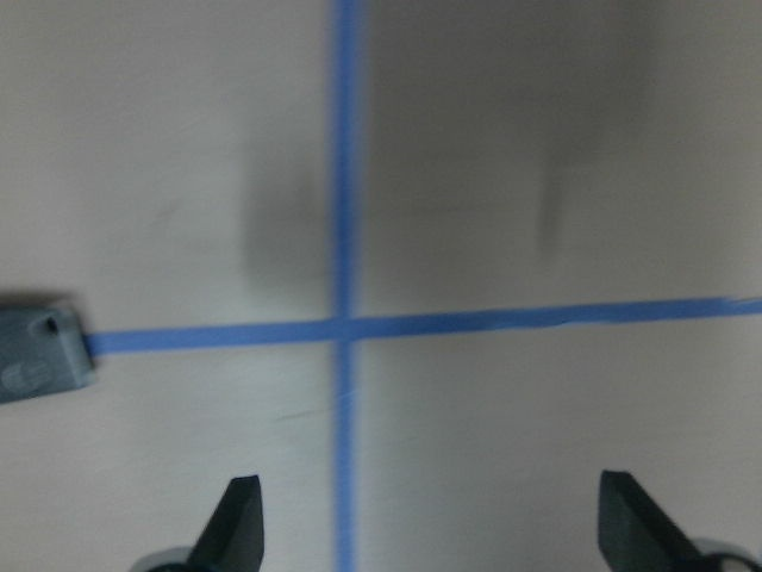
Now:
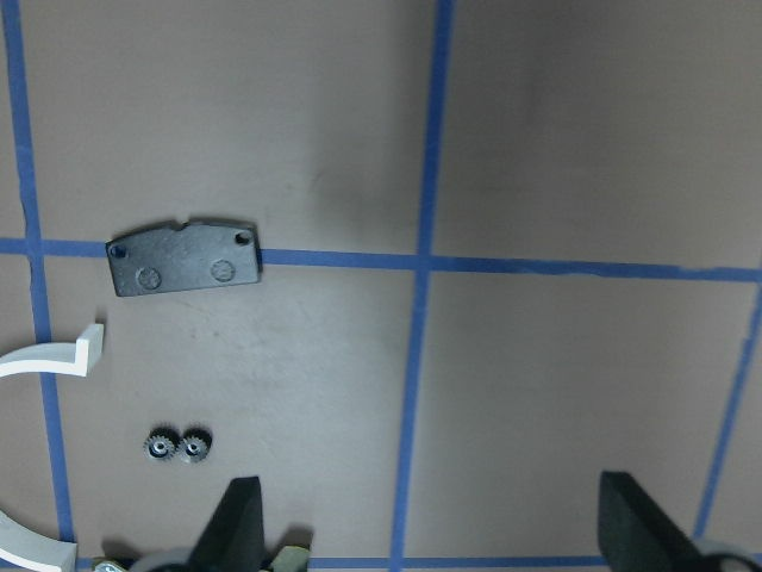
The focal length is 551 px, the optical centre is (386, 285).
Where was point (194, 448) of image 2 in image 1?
out of view
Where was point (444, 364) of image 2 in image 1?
[391, 464]
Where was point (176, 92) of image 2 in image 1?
out of view
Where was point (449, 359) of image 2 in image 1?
[397, 457]
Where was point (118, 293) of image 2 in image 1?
out of view
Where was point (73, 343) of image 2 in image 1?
out of view
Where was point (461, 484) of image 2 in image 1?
out of view
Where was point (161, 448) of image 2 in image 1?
out of view
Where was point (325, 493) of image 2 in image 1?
out of view
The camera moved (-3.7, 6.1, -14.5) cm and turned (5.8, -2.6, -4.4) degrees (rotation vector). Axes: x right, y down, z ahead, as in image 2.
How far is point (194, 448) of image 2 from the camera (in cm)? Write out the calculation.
Same point in image 1: out of view, so can't triangulate
Estimated depth ≈ 42.1 cm
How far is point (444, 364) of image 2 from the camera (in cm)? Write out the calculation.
Same point in image 1: (391, 464)
Lens distortion: small
Corrected for the turn = (391, 464) rotated by (-5.8, 2.6, 4.4) degrees = (400, 529)
Shift in y = 529 − 364 = 165 px
Pixels from centre = 529 − 285 = 244 px
Depth = (focal length × move down − pixels from centre × move ahead) / shift = (551 × 6.1 − 244 × (-14.5)) / 165 = (3361.1 − (-3538)) / 165 = 6899.1 / 165 = 41.8 cm
